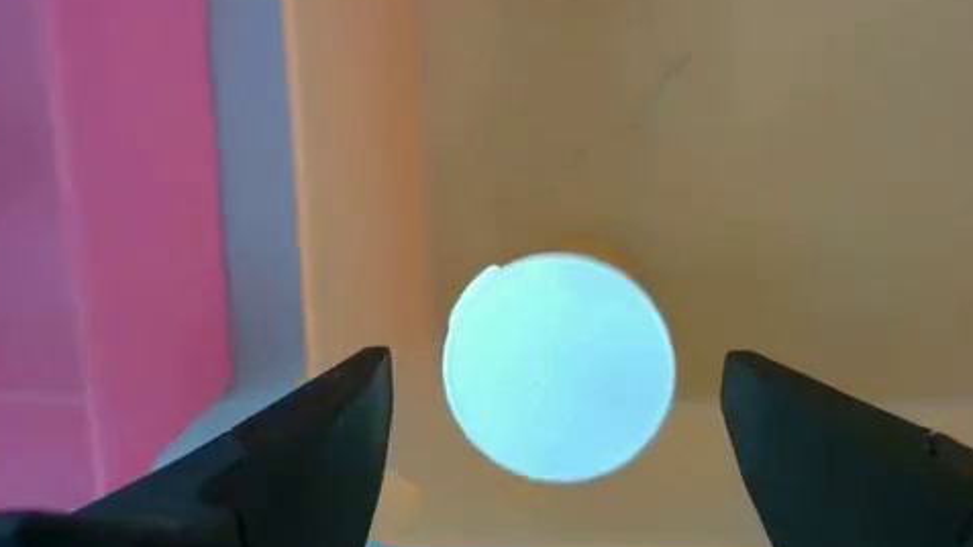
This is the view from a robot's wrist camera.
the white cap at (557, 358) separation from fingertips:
2.5 cm.
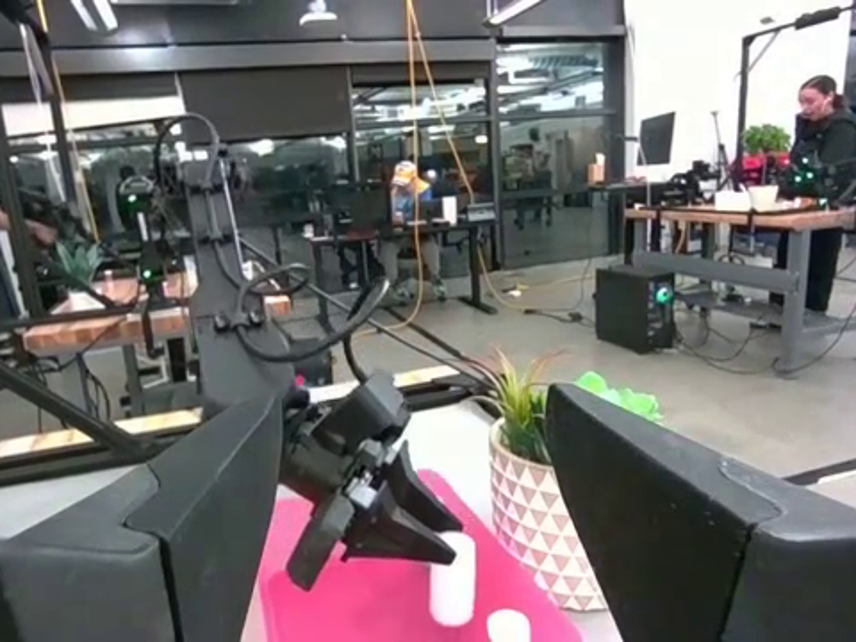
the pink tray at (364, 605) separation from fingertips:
43.7 cm.
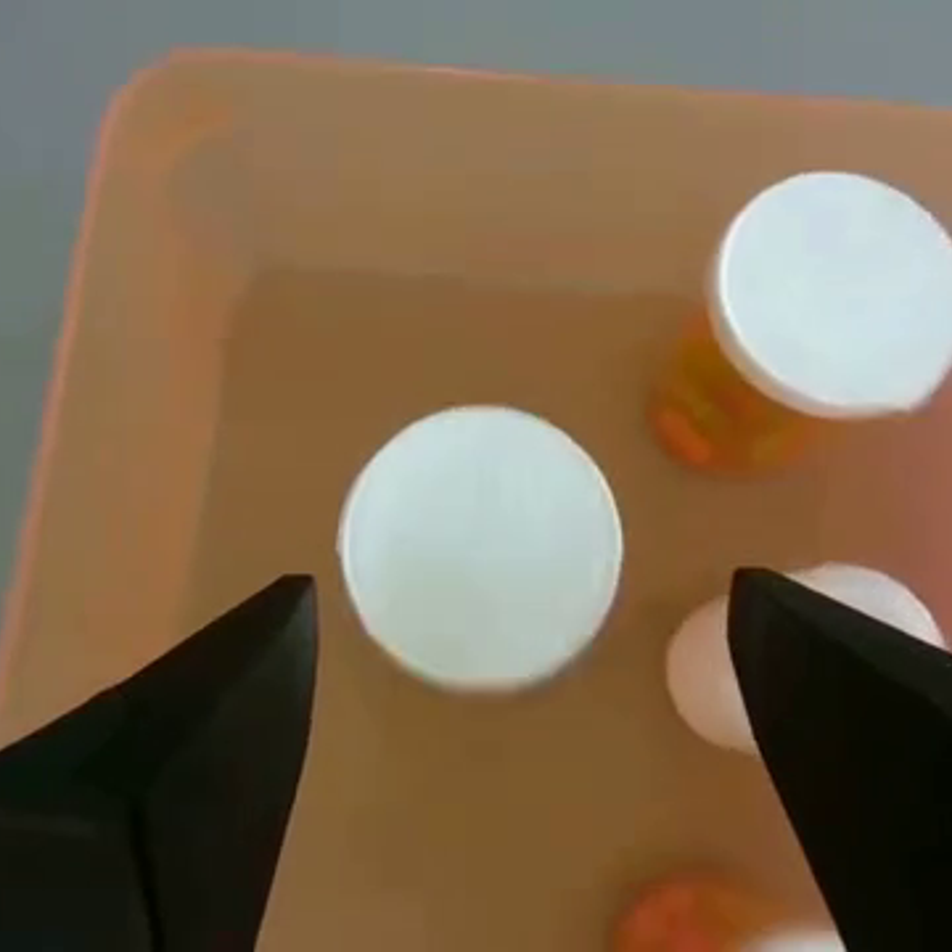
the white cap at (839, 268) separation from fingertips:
8.7 cm.
